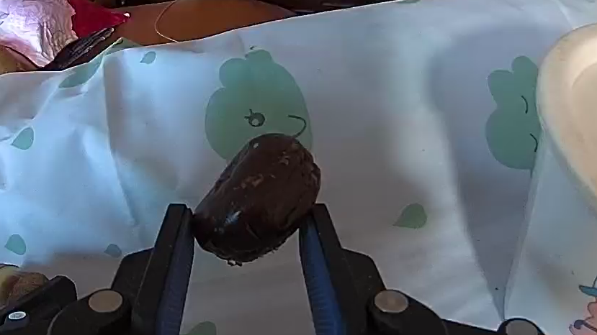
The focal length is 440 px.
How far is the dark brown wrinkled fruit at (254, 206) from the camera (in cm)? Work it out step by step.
Actual size ≈ 3.7 cm
Opposite edges: (218, 256), (300, 143)
Size in pixels = √((300 - 218)² + (256 - 143)²) = 140 px
Distance from the camera = focal length · actual size / size in pixels = 440 · 3.7 / 140 = 11.6 cm
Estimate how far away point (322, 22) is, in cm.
20.8
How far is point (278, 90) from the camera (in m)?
0.193
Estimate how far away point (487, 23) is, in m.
0.191
